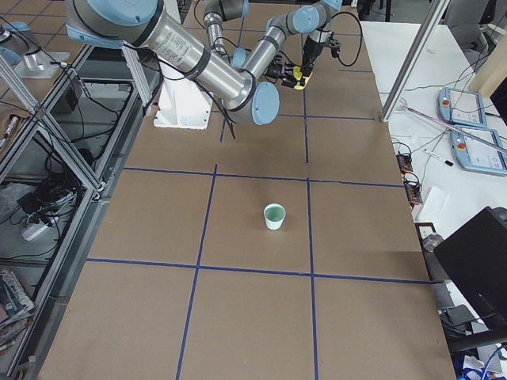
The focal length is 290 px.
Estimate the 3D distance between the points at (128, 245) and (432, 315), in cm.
105.4
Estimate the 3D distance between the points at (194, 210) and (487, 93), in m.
1.797
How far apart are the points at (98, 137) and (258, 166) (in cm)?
170.0
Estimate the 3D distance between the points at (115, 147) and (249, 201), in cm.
165.9
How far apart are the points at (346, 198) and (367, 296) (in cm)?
38.4
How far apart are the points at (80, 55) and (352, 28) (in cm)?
179.3
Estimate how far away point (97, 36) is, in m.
0.642
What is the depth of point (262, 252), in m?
1.055
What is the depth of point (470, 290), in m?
0.892
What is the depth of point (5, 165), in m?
1.358
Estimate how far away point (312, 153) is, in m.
1.323
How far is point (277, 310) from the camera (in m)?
0.941
